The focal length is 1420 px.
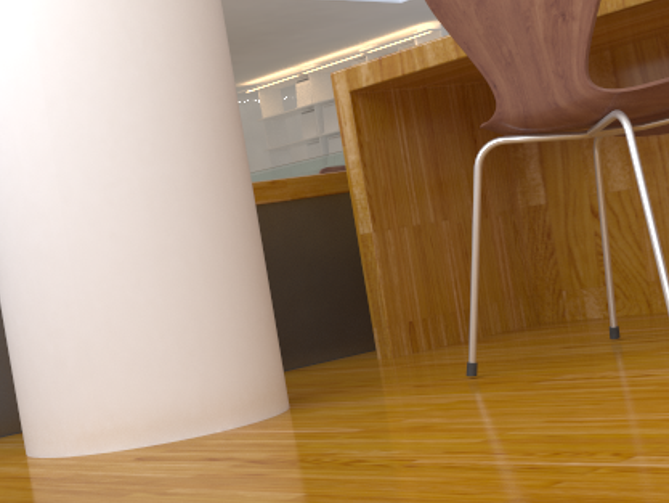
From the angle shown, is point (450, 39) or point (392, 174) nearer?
point (450, 39)

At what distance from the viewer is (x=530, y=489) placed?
1.27 meters

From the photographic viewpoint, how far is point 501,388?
208cm

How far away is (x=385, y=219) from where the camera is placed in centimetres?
295

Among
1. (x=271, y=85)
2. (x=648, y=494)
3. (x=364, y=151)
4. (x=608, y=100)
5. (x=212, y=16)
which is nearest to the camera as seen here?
(x=648, y=494)

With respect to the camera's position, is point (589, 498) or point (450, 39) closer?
point (589, 498)

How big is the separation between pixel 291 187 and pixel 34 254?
106 cm

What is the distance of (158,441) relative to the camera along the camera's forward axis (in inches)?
82.0

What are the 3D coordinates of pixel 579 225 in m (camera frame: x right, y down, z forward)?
(0.53, -0.05, 3.09)

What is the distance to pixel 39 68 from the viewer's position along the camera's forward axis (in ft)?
6.85

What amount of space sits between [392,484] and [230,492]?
0.68 feet

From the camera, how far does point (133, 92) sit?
2.09 metres

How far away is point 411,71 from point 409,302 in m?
0.49

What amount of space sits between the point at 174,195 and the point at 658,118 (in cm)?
80

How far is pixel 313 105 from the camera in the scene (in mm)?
14570

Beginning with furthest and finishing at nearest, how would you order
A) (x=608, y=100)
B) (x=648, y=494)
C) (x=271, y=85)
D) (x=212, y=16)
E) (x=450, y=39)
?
(x=271, y=85), (x=450, y=39), (x=212, y=16), (x=608, y=100), (x=648, y=494)

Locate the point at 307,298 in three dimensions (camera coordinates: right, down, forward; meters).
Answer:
(-0.06, 0.10, 3.11)

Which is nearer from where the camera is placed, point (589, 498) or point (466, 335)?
point (589, 498)

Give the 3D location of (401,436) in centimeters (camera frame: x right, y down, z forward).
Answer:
(8, 23, 174)

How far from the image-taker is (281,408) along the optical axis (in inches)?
87.9

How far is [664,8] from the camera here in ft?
8.07

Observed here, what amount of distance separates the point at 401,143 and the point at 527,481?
174 cm

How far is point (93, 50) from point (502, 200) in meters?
1.33
